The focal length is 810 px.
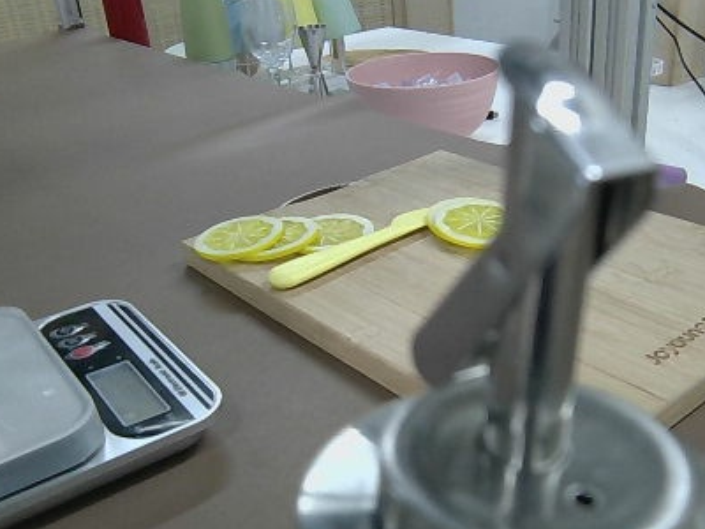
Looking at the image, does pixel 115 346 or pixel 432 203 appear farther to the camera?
pixel 432 203

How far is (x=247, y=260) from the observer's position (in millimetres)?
505

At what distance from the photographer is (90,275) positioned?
55.5cm

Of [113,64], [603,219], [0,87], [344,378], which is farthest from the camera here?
[113,64]

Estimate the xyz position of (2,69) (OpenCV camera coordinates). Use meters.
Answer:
(-0.511, -0.284, 1.247)

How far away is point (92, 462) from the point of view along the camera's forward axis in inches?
13.19

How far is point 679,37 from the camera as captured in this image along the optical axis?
1.22 m

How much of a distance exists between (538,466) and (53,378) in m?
0.28

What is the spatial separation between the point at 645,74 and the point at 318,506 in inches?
19.68

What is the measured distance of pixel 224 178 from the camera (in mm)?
710

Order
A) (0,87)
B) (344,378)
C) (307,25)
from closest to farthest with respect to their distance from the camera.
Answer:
(344,378) < (0,87) < (307,25)

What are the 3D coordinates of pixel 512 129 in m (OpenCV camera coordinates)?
(0.025, -0.021, 0.126)

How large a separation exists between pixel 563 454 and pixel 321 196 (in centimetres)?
47.4

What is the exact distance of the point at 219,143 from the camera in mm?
810

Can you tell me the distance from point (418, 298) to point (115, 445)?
179 mm

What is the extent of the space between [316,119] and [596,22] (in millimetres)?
359

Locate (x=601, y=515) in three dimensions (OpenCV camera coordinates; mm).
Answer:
(41, 41, 129)

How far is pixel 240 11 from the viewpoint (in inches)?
50.08

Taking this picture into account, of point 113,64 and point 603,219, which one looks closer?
point 603,219

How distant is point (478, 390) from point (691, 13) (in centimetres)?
123.6

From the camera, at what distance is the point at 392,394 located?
0.40 meters

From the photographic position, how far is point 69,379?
36.3 centimetres
